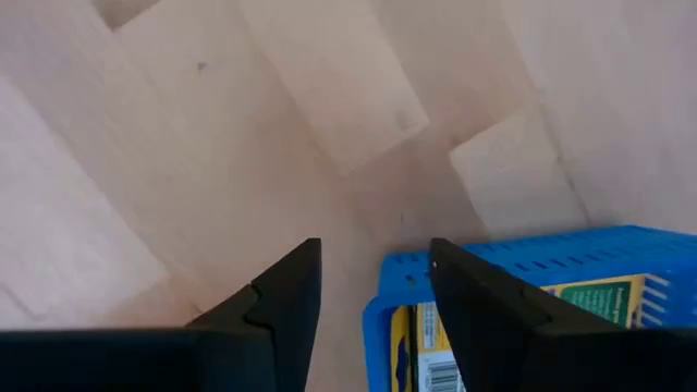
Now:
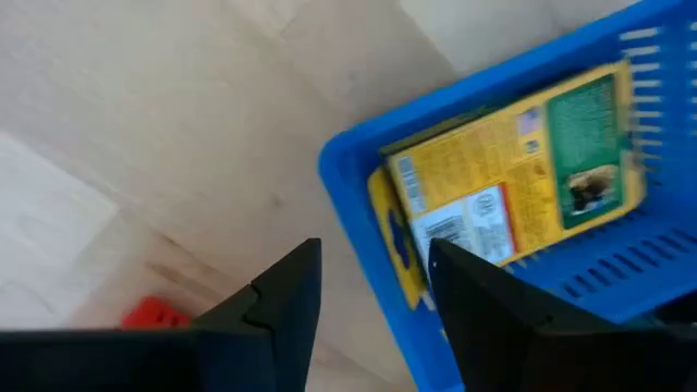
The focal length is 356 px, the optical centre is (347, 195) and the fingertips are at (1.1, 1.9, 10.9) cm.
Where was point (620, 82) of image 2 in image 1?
[633, 288]
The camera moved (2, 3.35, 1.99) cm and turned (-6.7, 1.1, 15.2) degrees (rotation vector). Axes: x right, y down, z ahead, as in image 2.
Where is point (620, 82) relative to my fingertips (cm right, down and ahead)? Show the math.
Same point in image 1: (633, 288)
Lens distortion: small
Corrected for the turn = (633, 288) rotated by (6.7, -1.1, -15.2) degrees = (627, 170)
Disparity in y = 170 - 82 = 88 px
Pixels from centre = 170 - 195 = -25 px
Depth = (focal length * move down - pixels from centre * move ahead) / disparity = (356 * 3.35 - (-25) * 1.99) / 88 = (1192.6 - (-49.75)) / 88 = 1242.35 / 88 = 14.1 cm
Right of the camera ≈ 11.0 cm
Down from the camera ≈ -4.5 cm
Offset = (right, down, depth) - fingertips = (11.0, -4.5, 14.1) - (1.1, 1.9, 10.9) = (9.9, -6.4, 3.2) cm
Between the fingers? no
